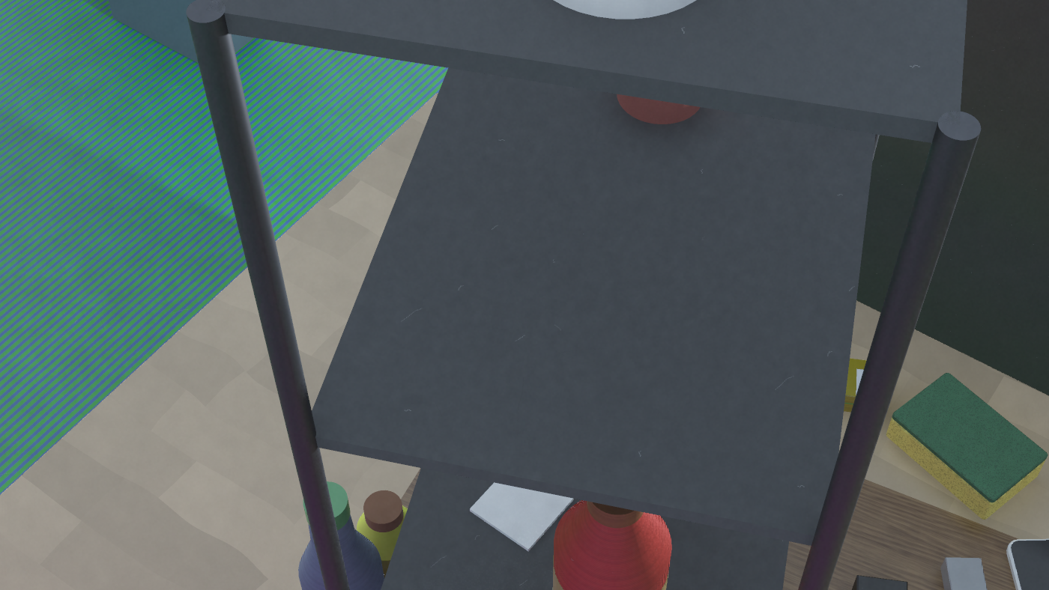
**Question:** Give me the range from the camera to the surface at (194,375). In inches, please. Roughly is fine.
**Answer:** ~52 inches

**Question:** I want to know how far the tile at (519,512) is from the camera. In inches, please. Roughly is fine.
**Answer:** ~36 inches

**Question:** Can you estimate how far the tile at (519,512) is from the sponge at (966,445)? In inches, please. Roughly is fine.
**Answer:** ~19 inches

